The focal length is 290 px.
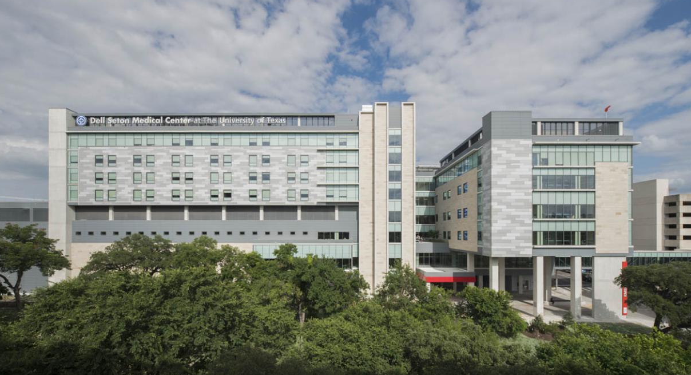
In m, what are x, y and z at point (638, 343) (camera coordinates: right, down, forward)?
(23.61, 12.53, 23.79)

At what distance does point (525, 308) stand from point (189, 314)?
2163 inches

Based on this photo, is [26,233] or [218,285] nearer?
[218,285]

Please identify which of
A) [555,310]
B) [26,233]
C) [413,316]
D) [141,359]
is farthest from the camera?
[555,310]

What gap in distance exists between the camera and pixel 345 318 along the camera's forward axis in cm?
3069

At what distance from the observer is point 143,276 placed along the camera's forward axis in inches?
1088

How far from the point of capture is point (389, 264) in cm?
5745

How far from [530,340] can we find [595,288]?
20046 mm

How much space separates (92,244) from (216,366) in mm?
59507

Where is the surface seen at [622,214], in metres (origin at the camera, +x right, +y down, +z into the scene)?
(44.75, 4.33, 47.57)

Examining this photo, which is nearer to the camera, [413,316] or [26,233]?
[413,316]

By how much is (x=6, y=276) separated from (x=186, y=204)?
129ft

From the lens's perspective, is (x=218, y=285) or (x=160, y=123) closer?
(x=218, y=285)

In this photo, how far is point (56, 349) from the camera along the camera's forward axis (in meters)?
19.5

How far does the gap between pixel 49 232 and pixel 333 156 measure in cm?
5841

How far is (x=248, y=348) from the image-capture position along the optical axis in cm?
2028

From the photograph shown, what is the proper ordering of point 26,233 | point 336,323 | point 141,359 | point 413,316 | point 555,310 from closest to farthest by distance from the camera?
1. point 141,359
2. point 336,323
3. point 413,316
4. point 26,233
5. point 555,310

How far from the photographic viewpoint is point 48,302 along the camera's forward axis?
22703 mm

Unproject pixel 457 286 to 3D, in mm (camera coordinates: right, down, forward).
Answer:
(23407, 20627, 61204)

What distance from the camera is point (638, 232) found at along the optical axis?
3130 inches

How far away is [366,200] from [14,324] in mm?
47948

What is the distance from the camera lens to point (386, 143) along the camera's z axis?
5836 centimetres

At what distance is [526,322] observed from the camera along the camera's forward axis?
41.9m
